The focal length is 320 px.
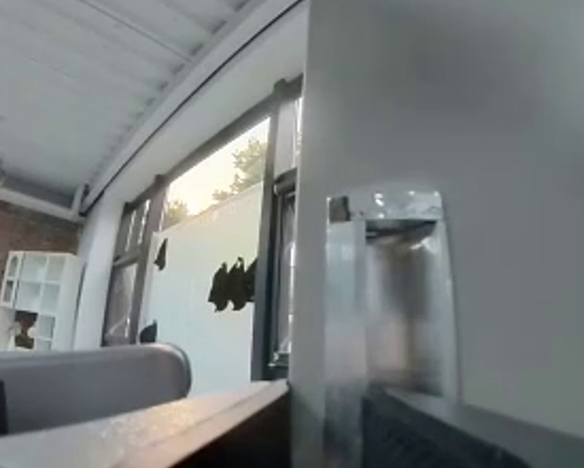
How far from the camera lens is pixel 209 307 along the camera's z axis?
182.8cm

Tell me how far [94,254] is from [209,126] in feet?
6.745

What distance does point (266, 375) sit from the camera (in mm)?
1243

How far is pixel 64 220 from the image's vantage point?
12.424 ft

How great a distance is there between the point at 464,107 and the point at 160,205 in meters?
2.999

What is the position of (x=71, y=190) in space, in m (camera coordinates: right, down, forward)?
(-2.812, -0.543, 3.735)

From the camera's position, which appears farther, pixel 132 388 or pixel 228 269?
pixel 228 269

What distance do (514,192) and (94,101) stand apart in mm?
2989

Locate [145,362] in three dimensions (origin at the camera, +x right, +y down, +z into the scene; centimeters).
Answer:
(-5.3, 4.6, 10.8)

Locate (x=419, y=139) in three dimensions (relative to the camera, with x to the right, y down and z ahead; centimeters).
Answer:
(5.1, -3.9, 12.0)

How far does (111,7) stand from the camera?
5.137ft

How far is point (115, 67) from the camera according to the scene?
2019mm

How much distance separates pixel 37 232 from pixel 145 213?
1.824 metres

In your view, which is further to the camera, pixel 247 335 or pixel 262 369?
pixel 247 335

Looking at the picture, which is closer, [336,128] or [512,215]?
[512,215]

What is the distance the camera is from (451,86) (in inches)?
4.84

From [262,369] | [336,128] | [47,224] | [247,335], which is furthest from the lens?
[47,224]

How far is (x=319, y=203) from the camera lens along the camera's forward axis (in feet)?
0.409

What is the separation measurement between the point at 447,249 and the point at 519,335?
0.142ft

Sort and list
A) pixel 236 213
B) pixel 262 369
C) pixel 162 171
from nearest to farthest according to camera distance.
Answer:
pixel 262 369 < pixel 236 213 < pixel 162 171

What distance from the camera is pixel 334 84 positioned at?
13.6 cm

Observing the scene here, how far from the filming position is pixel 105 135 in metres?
2.789

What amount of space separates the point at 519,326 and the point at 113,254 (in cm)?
384.1
